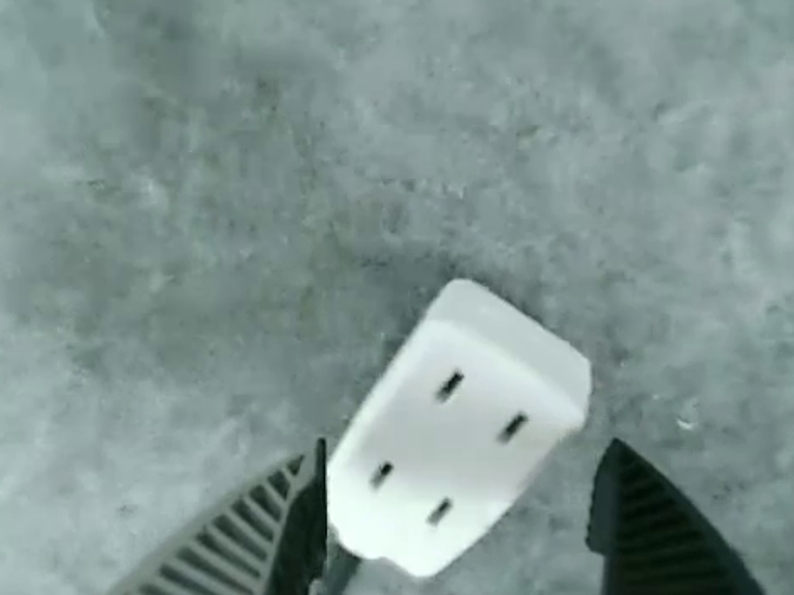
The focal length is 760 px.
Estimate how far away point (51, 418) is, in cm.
14.4
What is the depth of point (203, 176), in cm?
12.3
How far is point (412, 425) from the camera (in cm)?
12.6
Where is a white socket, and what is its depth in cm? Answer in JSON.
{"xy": [459, 425], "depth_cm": 12.4}
